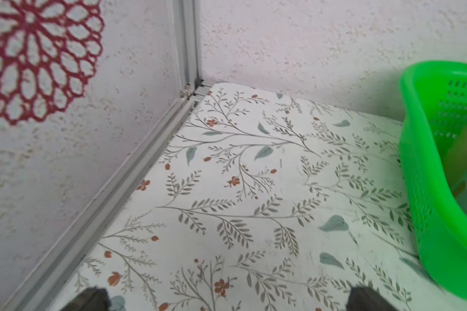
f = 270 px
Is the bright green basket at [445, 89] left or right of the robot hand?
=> Right
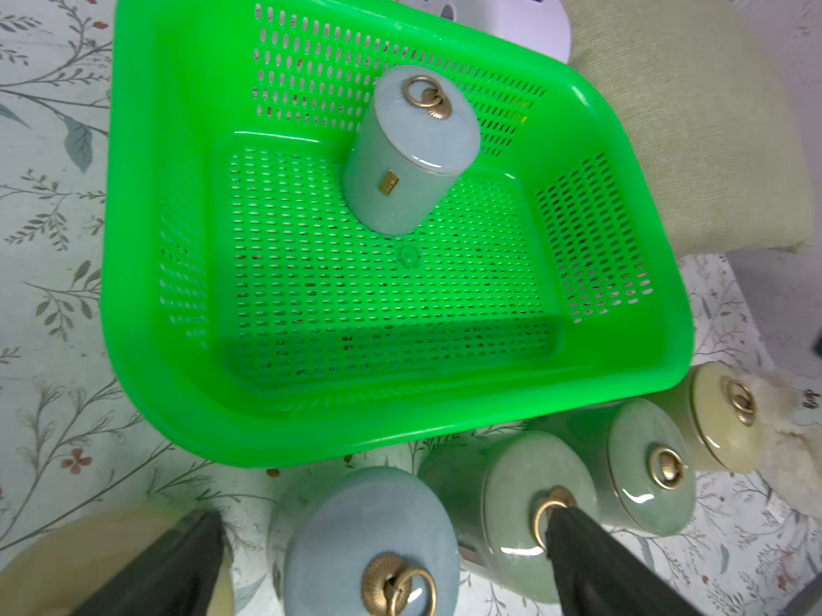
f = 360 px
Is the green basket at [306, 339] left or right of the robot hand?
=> Left
